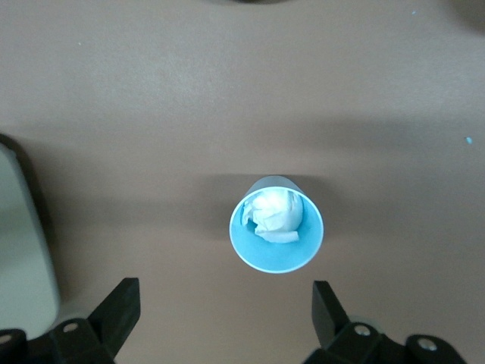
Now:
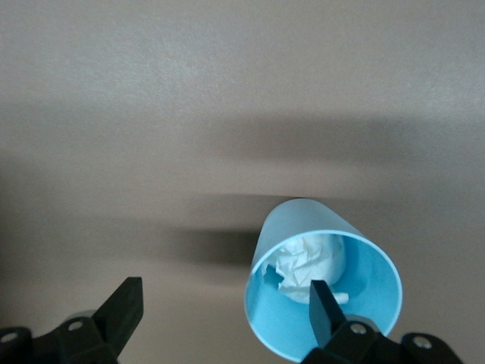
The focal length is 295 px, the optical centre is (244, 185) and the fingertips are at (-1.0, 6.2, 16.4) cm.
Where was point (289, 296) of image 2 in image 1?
[262, 236]
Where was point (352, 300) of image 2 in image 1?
[304, 240]
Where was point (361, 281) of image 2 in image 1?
[309, 226]
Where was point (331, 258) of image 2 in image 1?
[289, 211]
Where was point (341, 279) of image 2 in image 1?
[299, 226]
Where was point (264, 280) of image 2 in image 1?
[246, 227]
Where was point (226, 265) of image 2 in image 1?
[222, 226]
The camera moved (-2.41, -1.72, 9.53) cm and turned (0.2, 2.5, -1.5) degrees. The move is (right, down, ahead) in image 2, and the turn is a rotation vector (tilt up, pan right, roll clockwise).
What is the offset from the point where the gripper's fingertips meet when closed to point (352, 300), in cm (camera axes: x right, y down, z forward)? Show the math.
In image 1: (304, 240)
Lens distortion: small
With the camera's turn undone = (304, 240) rotated by (-0.2, -2.5, 1.5) degrees = (289, 242)
Shift in x = 289 − 352 = -63 px
Pixels from centre = 289 − 244 = 45 px
Depth = (focal length × move right − pixels from centre × move ahead) ÷ shift = (295 × (-2.41) − 45 × 9.53) ÷ (-63) = (-710.95 − 428.85) ÷ (-63) = -1139.8 ÷ (-63) = 18.1 cm
Right of the camera = (x − centre x) × depth ÷ focal length = (352 − 244) × 18.1 ÷ 295 = 6.6 cm
Down from the camera = (y − centre y) × depth ÷ focal length = (300 − 185) × 18.1 ÷ 295 = 7.1 cm
Offset = (right, down, depth) − fingertips = (6.6, 7.1, 18.1) − (-1.0, 6.2, 16.4) = (7.6, 0.9, 1.7) cm
Between the fingers? no
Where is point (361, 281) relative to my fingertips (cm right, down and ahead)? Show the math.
In image 1: (309, 226)
Lens distortion: small
With the camera's turn undone = (309, 226) rotated by (-0.2, -2.5, 1.5) degrees = (295, 228)
Shift in x = 295 − 361 = -66 px
Pixels from centre = 295 − 244 = 51 px
Depth = (focal length × move right − pixels from centre × move ahead) ÷ shift = (295 × (-2.41) − 51 × 9.53) ÷ (-66) = (-710.95 − 486.03) ÷ (-66) = -1196.98 ÷ (-66) = 18.1 cm
Right of the camera = (x − centre x) × depth ÷ focal length = (361 − 244) × 18.1 ÷ 295 = 7.2 cm
Down from the camera = (y − centre y) × depth ÷ focal length = (281 − 185) × 18.1 ÷ 295 = 5.9 cm
Offset = (right, down, depth) − fingertips = (7.2, 5.9, 18.1) − (-1.0, 6.2, 16.4) = (8.2, -0.3, 1.7) cm
Between the fingers? no
